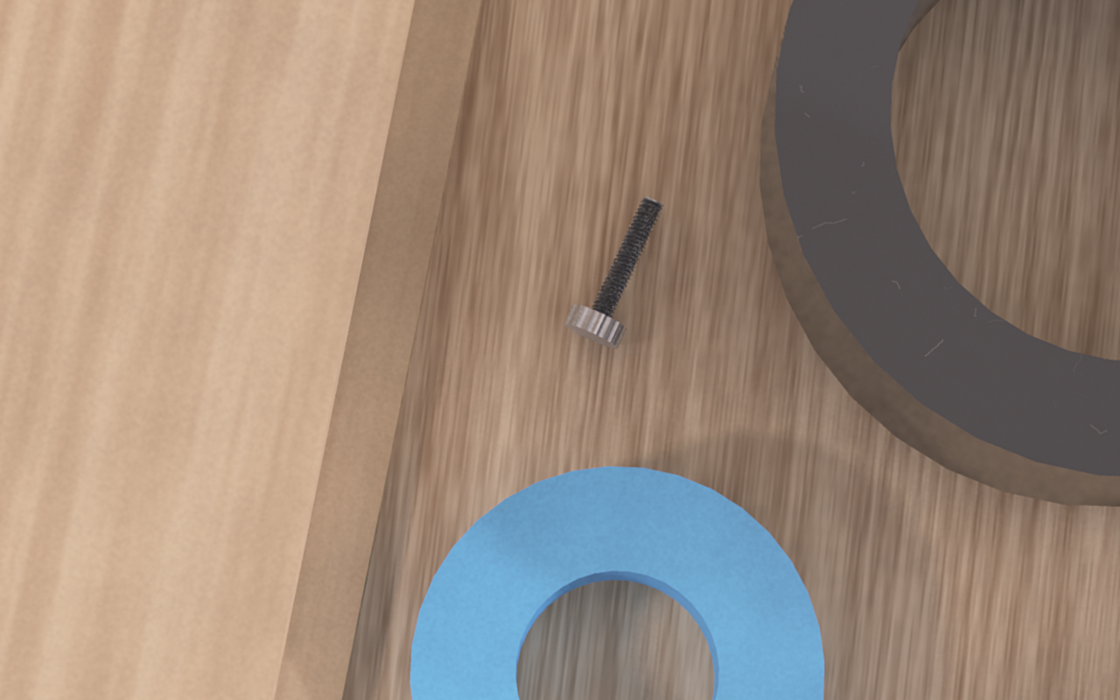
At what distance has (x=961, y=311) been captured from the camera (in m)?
0.685

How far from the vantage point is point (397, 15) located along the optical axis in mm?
567

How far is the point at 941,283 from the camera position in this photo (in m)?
0.685

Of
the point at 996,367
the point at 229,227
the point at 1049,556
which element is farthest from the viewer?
the point at 1049,556

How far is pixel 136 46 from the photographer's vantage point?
56.7cm

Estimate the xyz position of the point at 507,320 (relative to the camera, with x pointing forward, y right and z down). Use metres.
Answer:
(0.733, -0.008, -0.005)

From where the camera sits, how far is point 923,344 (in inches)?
26.93

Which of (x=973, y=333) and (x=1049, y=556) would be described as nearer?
(x=973, y=333)

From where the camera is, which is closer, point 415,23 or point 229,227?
point 229,227

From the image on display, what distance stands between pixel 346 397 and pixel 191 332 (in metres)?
0.164

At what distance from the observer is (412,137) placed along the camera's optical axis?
2.398 feet

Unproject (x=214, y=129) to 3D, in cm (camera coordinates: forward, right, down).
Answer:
(56.5, -4.3, -2.8)

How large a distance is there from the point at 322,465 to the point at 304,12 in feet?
0.553

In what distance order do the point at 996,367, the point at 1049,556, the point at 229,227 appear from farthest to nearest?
1. the point at 1049,556
2. the point at 996,367
3. the point at 229,227

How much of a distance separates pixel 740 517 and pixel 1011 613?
0.165ft

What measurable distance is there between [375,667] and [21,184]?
7.10 inches

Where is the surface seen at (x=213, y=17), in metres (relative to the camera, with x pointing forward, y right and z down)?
(0.567, -0.044, -0.042)

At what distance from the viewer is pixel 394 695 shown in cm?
72.5

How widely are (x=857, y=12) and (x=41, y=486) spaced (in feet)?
0.605

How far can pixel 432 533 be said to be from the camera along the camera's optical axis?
728 mm

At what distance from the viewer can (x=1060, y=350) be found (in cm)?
68.4

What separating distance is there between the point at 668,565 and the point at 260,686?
162mm

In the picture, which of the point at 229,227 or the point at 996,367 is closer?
the point at 229,227
